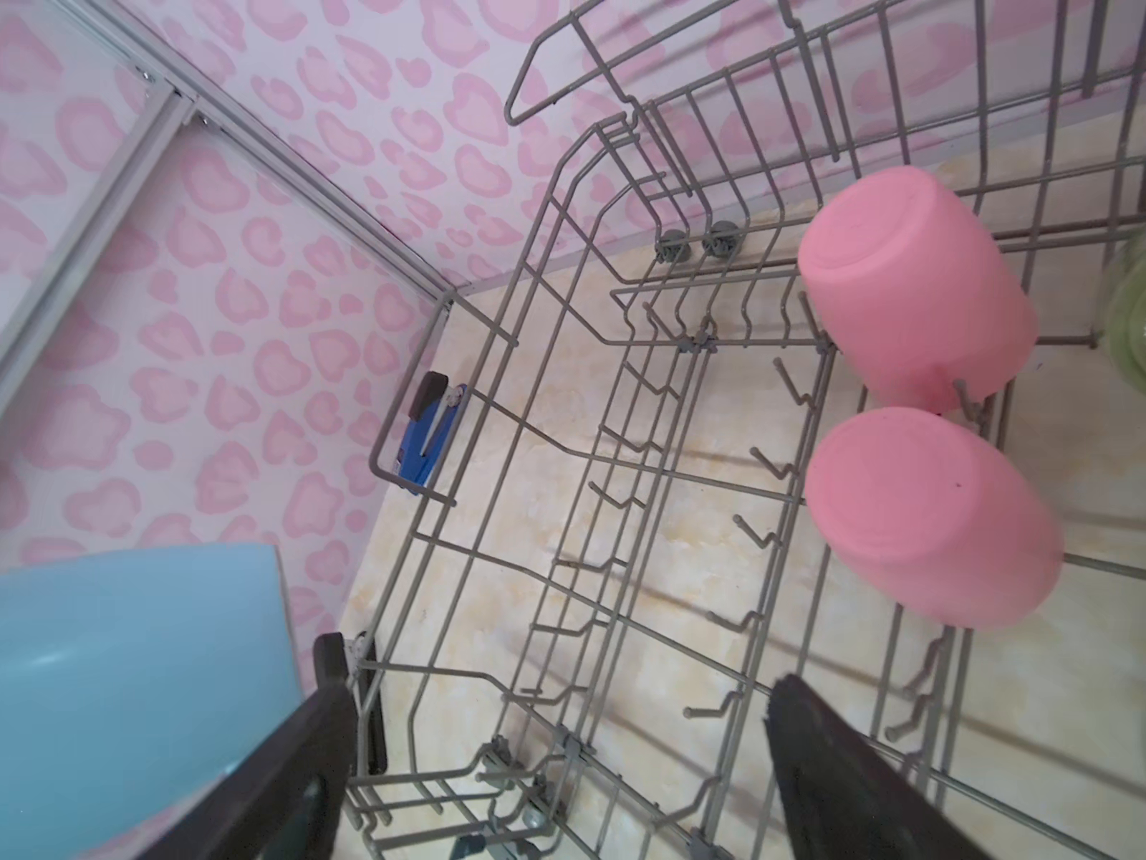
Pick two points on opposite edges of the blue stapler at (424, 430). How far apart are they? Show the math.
Actual size ≈ 13.5 cm
Opposite edges: (405, 478), (447, 377)
Apparent size = √((447 - 405)² + (478 - 377)²) = 109 px
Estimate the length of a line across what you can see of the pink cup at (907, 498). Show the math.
Actual size ≈ 11.1 cm
Opposite edges: (823, 440), (1048, 595)
Apparent size = √((1048 - 823)² + (595 - 440)²) = 273 px
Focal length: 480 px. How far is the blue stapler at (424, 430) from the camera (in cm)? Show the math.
Depth = focal length × actual size / apparent size = 480 × 13.5 / 109 = 59.4 cm
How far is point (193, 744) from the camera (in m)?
0.139
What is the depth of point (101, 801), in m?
0.128
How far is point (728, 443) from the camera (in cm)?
38.8
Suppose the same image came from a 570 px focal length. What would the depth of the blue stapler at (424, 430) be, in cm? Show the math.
Depth = focal length × actual size / apparent size = 570 × 13.5 / 109 = 70.6 cm
